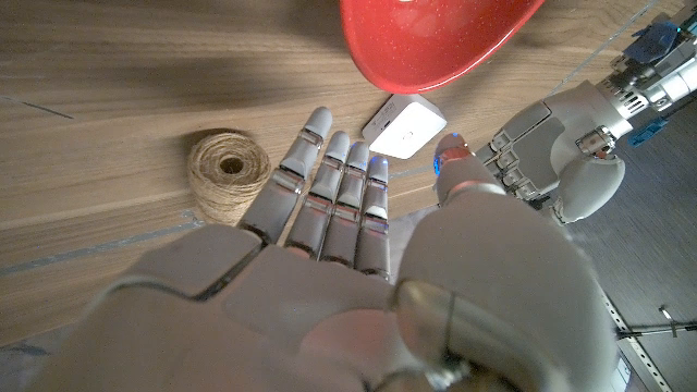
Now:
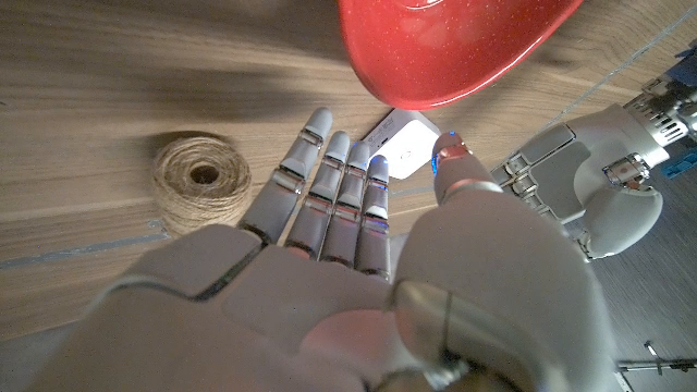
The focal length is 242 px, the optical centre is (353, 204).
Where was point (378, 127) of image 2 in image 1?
[380, 112]
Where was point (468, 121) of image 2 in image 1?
[467, 98]
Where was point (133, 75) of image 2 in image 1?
[170, 84]
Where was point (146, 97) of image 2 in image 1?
[180, 102]
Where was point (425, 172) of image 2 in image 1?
[427, 152]
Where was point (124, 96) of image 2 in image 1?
[163, 103]
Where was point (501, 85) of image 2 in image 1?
[496, 61]
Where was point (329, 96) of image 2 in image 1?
[334, 87]
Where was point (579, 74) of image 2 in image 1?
[577, 43]
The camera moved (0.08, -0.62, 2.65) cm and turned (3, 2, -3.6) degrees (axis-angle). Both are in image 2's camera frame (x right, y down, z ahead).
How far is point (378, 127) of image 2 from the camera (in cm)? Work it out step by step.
Match in image 1: (380, 112)
Lens distortion: small
With the camera's turn undone = (380, 112) rotated by (-3, -2, 3.6) degrees = (376, 128)
Disparity in x = 376 - 378 = -2 px, too small to triangulate
Estimated depth ≈ 26.0 cm
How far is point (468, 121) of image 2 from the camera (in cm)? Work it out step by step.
Match in image 1: (467, 98)
Lens distortion: small, but non-square pixels can throw off triangulation
Estimated depth ≈ 33.0 cm
